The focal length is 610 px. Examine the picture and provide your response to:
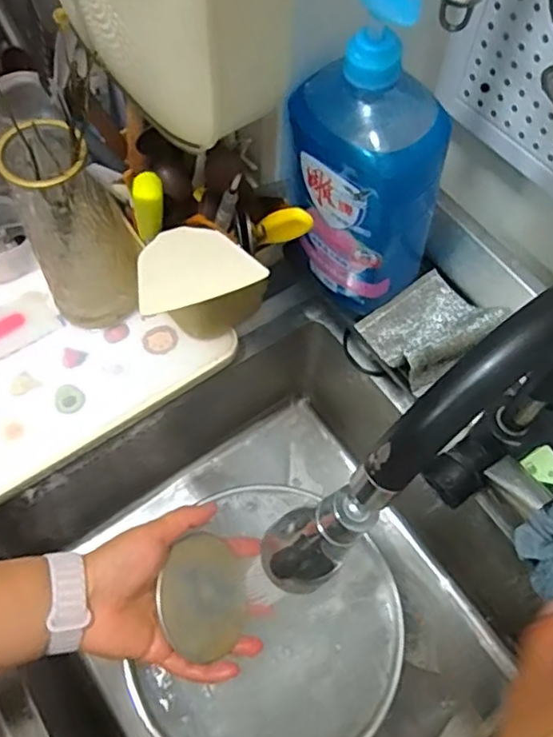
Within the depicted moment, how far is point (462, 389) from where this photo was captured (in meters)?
0.259

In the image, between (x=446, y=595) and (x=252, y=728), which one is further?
(x=446, y=595)

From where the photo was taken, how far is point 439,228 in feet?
1.866

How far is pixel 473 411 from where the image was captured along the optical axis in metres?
0.262

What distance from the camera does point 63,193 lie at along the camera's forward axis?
473mm

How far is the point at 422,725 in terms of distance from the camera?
0.683 m

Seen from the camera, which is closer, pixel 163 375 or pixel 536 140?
pixel 536 140

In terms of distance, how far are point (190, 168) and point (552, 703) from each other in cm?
48.0

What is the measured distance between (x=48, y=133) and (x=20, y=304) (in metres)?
0.224

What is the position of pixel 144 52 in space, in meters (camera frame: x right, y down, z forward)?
(-0.079, -0.189, 0.361)

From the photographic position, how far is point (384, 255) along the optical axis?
1.593ft

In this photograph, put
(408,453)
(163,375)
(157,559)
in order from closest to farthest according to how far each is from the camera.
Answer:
(408,453) < (157,559) < (163,375)

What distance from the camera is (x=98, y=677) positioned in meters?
0.682

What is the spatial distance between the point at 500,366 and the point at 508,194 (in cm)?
40.5

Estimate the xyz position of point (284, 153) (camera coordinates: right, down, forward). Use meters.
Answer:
(0.006, -0.168, 0.473)

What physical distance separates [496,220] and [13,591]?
540 mm

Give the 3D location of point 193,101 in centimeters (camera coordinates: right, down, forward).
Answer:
(-5.0, -16.2, 36.7)

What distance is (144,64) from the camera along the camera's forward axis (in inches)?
14.49

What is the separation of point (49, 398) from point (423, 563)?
0.483 metres

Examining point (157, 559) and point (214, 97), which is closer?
point (214, 97)

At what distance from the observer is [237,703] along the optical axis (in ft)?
1.659

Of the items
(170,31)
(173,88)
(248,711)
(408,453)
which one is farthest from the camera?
(248,711)

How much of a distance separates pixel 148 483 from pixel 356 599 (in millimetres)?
334
